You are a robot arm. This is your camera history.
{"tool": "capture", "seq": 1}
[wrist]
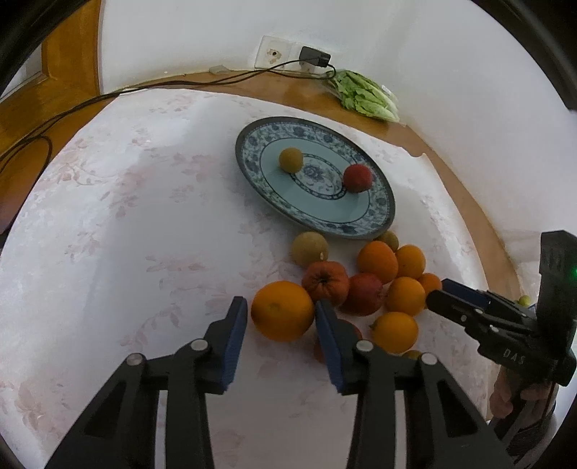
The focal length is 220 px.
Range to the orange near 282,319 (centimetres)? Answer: 10.6 centimetres
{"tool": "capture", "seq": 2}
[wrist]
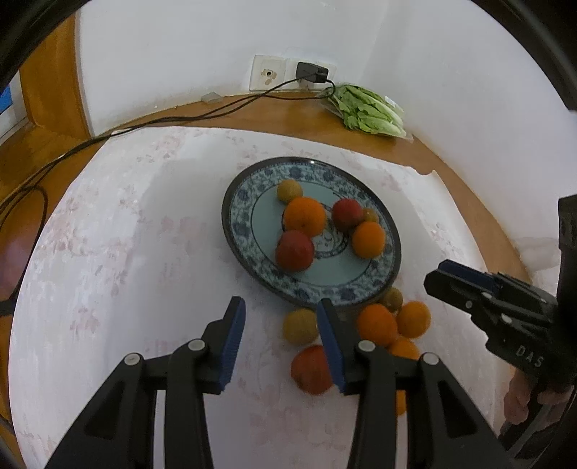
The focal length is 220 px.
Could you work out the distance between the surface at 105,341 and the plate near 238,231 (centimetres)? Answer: 14.0 centimetres
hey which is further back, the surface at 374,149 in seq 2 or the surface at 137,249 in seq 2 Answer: the surface at 374,149 in seq 2
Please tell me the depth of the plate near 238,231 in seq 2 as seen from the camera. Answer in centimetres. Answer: 17.9 centimetres
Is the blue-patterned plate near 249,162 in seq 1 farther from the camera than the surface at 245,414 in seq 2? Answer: yes
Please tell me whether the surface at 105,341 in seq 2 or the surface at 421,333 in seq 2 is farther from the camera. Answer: the surface at 421,333 in seq 2
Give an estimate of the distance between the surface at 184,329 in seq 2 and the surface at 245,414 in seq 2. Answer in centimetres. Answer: 7.3 centimetres
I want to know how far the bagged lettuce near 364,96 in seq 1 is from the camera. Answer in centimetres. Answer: 38.7 centimetres
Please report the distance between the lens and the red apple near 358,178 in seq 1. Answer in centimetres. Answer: 20.3 centimetres
